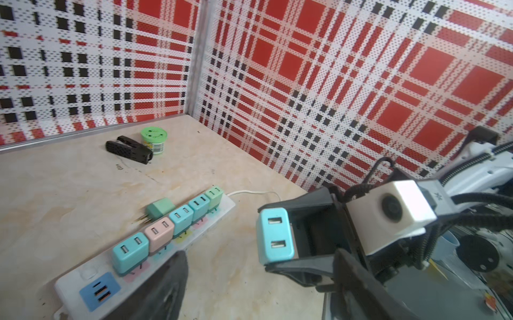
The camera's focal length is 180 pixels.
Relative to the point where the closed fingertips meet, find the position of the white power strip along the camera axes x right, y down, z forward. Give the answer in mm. (-249, 104, 156)
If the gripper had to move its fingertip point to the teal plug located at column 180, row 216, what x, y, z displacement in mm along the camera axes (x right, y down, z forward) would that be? (-143, 47, 230)
